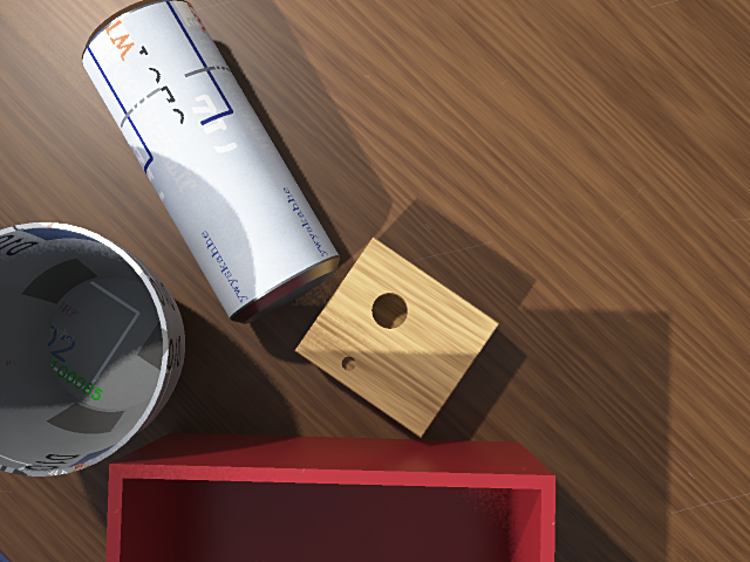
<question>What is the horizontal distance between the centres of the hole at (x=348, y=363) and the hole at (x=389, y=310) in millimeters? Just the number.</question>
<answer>28</answer>
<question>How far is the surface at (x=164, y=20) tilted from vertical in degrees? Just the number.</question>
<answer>58</answer>
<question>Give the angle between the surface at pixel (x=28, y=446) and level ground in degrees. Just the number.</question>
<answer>83</answer>
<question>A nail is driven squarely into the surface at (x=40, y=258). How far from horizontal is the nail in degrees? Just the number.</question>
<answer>9</answer>
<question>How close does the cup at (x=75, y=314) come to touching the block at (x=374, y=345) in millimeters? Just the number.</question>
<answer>45</answer>
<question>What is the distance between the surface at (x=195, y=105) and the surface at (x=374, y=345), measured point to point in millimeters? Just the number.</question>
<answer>122</answer>
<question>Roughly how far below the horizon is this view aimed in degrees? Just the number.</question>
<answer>87</answer>
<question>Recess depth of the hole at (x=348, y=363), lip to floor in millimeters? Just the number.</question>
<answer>4</answer>
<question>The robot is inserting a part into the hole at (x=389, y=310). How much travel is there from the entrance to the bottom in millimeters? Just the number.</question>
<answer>17</answer>
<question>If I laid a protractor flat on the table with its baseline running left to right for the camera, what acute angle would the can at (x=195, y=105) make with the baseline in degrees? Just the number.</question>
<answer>60</answer>
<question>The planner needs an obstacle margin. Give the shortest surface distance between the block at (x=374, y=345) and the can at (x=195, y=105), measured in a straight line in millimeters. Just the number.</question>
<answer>5</answer>
